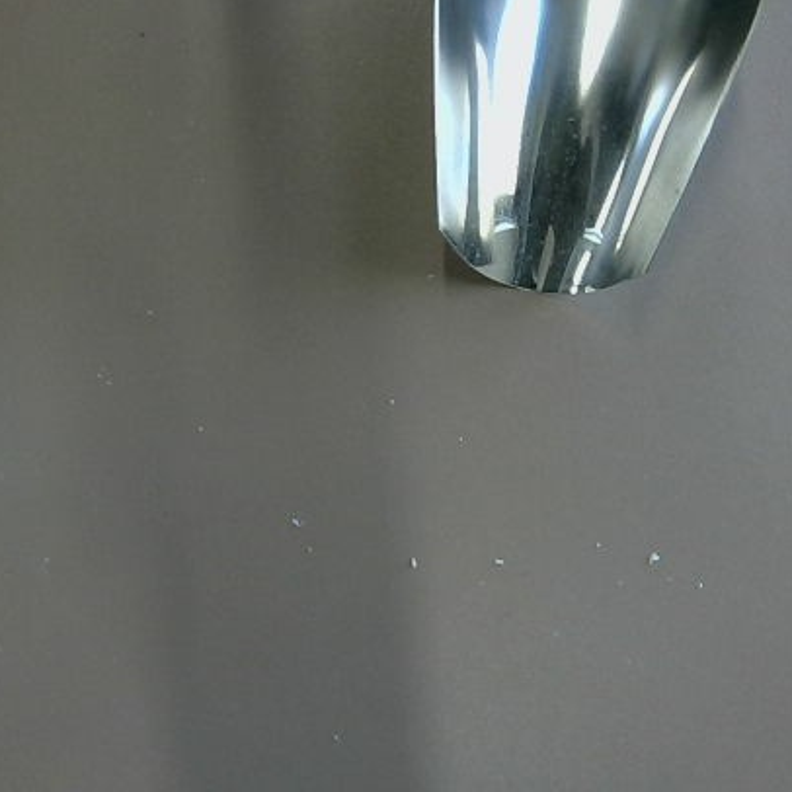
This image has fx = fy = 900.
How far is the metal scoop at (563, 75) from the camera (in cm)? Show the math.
Real span: about 9.1 cm
Edge pixels: (435, 75), (732, 75)
Span in the image = 732 - 435 = 297 px
Distance = focal length * real span / span in the image = 900 * 9.1 / 297 = 27.6 cm
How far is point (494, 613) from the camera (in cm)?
30.9
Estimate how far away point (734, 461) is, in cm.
30.4
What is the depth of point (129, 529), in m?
0.316
